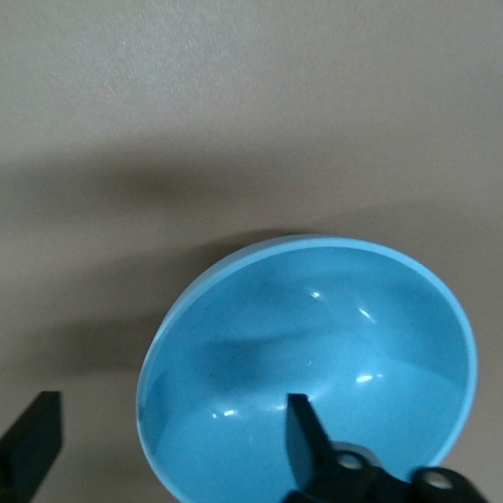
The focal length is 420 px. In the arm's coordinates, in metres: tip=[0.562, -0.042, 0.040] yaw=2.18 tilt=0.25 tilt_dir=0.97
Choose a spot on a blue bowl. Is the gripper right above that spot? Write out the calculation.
Blue bowl: pixel (328, 329)
Spot straight below the gripper: (173, 375)
Error right in the picture ≈ 0.073 m
Error up in the picture ≈ 0.011 m
Picture right, in the arm's axes = (cos(yaw), sin(yaw)) = (cos(2.18), sin(2.18)) = (-0.572, 0.820)
Picture up, in the arm's axes = (-sin(yaw), cos(yaw)) = (-0.820, -0.572)
Move = error right × picture right + error up × picture up = 0.073 × (-0.572, 0.820) + 0.011 × (-0.820, -0.572) = (-0.051, 0.054) m
Target = tip + move = (0.562, -0.042) + (-0.051, 0.054) = (0.511, 0.012) m
Length of the move = √((-0.051)² + 0.054²) = 0.074 m
Lined up (within 0.02 m)? 0.074 ≥ 0.02, so no
